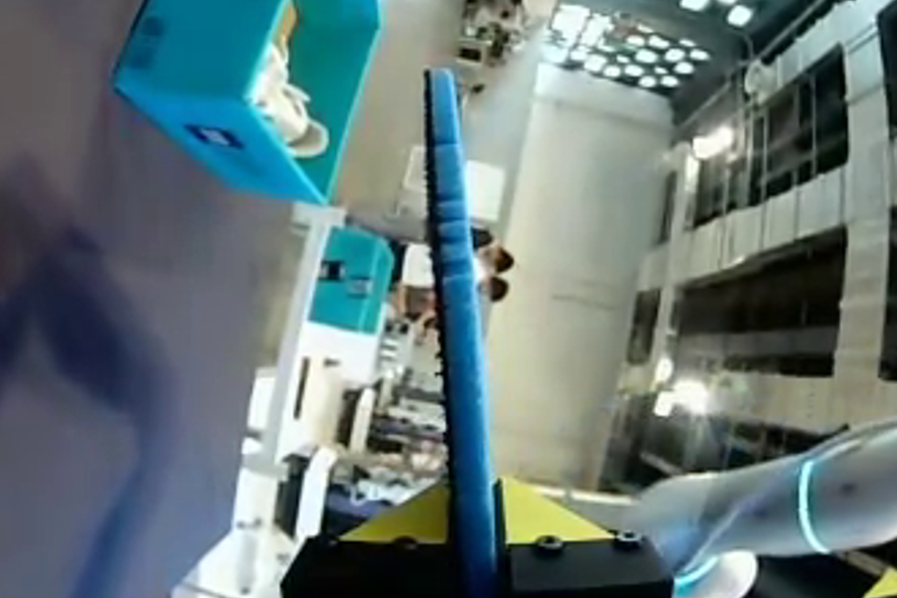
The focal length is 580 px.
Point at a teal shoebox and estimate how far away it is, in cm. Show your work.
Position in the image: (354, 286)
Edge pixels: (343, 326), (366, 231)
Size in pixels = √((366 − 343)² + (326 − 231)²) = 98 px
Actual size ≈ 28.4 cm
Distance = focal length × actual size ÷ size in pixels = 580 × 28.4 ÷ 98 = 168.1 cm
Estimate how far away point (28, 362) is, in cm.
35.6
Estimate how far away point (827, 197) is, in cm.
596.5
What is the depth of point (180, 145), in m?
0.56
